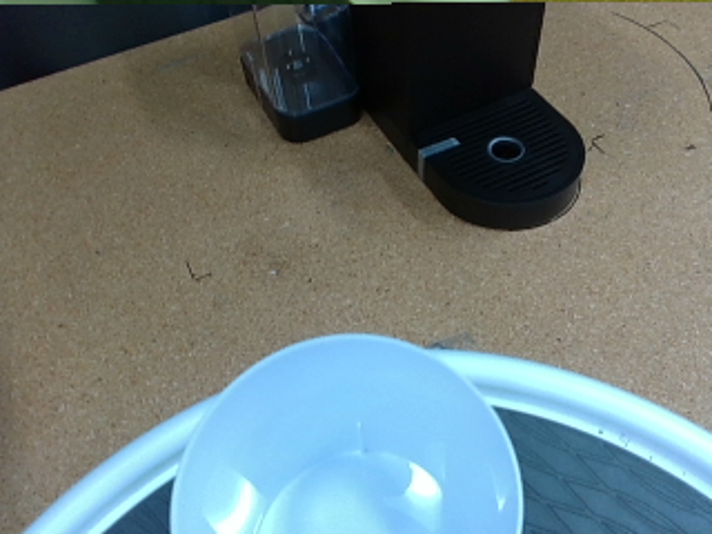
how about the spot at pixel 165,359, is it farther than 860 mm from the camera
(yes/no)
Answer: no
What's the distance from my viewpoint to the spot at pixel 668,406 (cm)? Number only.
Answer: 42.0
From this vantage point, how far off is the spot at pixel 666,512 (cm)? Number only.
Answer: 21.2
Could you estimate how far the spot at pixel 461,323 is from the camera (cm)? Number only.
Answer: 46.3
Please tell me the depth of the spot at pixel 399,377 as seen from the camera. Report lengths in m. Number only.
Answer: 0.171
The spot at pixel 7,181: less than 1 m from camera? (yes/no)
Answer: yes
